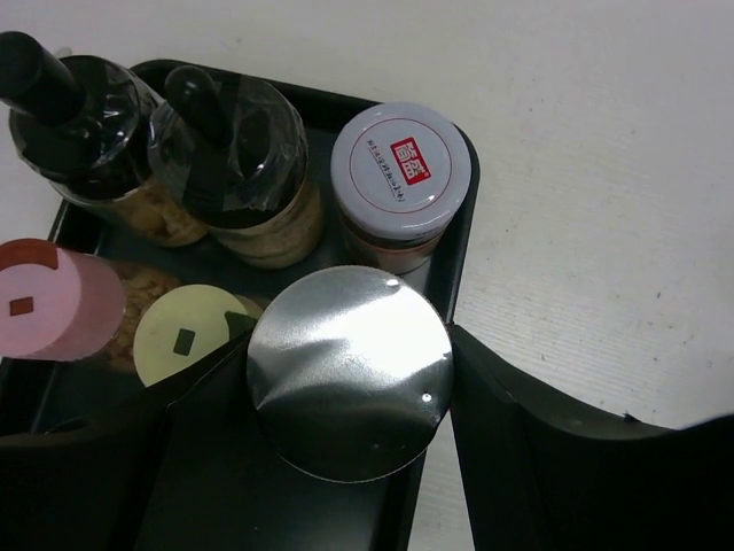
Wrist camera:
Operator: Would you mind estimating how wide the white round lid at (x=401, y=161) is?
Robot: 6.0 centimetres
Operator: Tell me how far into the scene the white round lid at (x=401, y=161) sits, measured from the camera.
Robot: 19.4 centimetres
